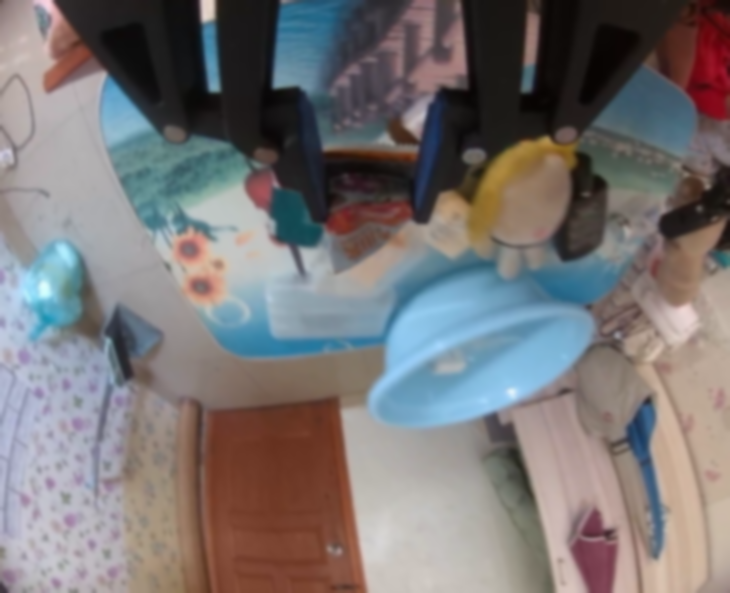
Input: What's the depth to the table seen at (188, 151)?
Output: About 16.6 cm.
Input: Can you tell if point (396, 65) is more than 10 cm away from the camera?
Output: yes
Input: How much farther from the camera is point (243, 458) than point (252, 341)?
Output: Around 116.7 cm, I think.
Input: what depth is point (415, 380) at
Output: Maybe 37.2 cm.
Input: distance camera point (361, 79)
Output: Somewhere near 15.2 cm.
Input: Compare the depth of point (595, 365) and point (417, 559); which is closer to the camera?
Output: Looks like point (595, 365).
